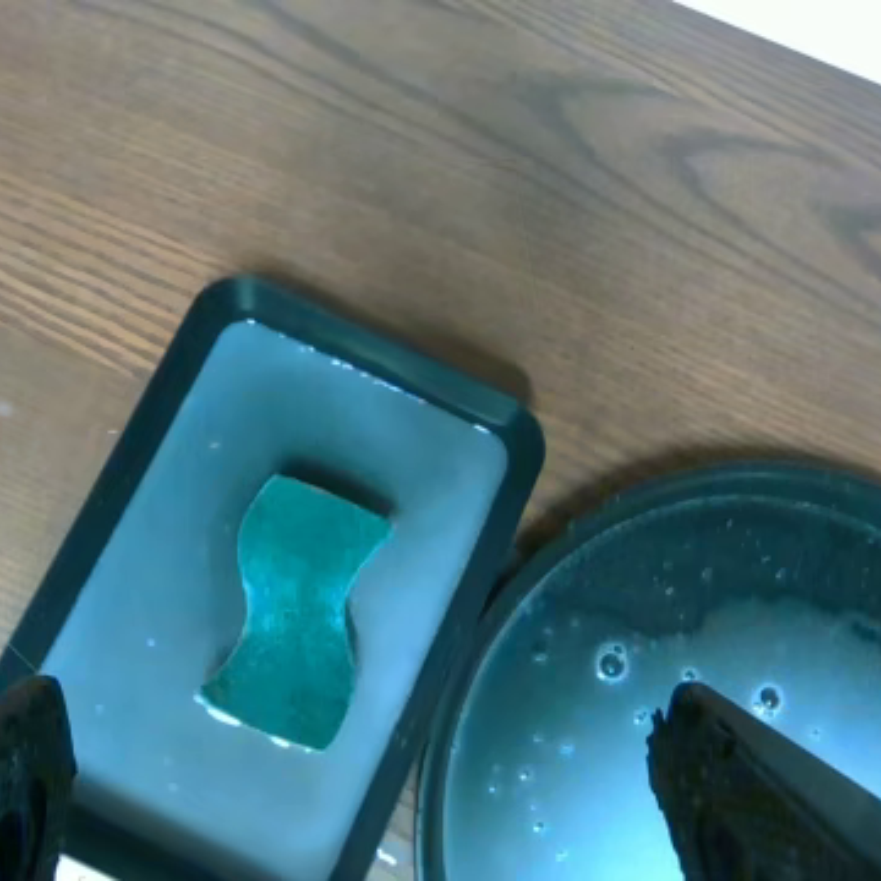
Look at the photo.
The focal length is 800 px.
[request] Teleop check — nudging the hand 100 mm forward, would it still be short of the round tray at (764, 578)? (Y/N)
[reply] Y
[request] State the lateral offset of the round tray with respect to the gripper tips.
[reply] right 210 mm
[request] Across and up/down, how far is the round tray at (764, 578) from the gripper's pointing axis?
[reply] right 210 mm, down 176 mm
